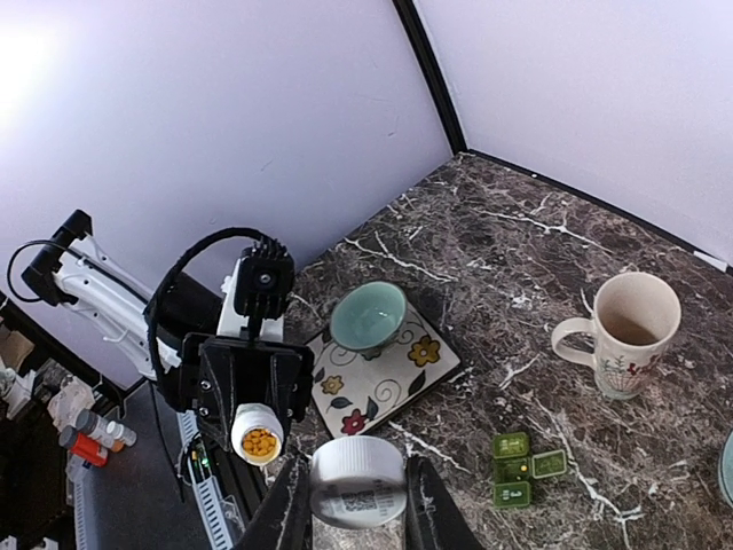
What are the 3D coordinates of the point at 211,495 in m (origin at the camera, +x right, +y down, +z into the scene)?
(-0.227, 0.344, 0.523)

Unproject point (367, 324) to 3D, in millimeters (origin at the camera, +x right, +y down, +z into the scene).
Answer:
(17, 72, 580)

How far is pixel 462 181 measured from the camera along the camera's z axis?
2.600 ft

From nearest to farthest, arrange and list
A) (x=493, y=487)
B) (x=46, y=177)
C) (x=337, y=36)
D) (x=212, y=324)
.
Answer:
1. (x=212, y=324)
2. (x=493, y=487)
3. (x=46, y=177)
4. (x=337, y=36)

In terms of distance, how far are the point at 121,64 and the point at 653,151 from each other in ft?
2.814

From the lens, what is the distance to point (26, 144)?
0.490 m

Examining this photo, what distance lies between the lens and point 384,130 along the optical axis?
2.691 feet

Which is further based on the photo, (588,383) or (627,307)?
(588,383)

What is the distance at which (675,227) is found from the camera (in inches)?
18.95

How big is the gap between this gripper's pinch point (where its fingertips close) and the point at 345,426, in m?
0.447

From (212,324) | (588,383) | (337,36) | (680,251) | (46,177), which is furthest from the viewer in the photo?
(337,36)

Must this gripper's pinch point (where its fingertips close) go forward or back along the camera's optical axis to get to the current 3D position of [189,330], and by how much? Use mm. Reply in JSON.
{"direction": "forward", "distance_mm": 238}

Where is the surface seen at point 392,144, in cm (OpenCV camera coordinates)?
(8.2, -29.3, 84.6)

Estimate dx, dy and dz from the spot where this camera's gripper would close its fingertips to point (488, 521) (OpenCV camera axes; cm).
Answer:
(14.7, 22.2, 26.8)

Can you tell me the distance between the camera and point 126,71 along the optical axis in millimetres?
530

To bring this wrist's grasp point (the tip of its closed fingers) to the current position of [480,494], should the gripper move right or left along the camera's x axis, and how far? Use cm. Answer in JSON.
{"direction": "right", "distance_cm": 14.3}

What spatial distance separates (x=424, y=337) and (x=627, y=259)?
1.104ft

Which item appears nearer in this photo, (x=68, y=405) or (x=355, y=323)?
(x=355, y=323)

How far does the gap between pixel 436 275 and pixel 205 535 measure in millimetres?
562

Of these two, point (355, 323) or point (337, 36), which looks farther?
point (337, 36)

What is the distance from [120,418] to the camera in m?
0.738

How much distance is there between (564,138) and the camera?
60.2 cm

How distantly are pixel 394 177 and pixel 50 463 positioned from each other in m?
1.136

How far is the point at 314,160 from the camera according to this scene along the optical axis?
77.9 cm

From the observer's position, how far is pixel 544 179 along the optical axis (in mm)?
690

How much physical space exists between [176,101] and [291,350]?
1.801 ft

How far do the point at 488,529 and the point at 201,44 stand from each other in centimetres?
83.0
